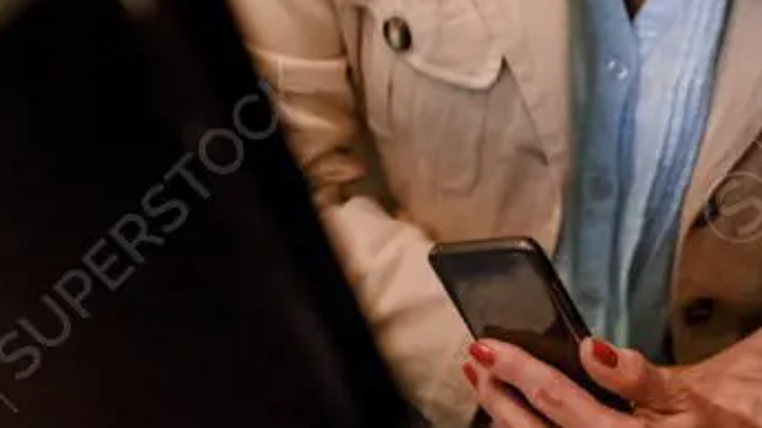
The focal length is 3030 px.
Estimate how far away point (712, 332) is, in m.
1.488
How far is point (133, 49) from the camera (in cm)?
83.5
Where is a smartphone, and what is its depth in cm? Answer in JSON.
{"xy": [517, 303], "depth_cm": 143.4}
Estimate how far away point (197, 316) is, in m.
0.875
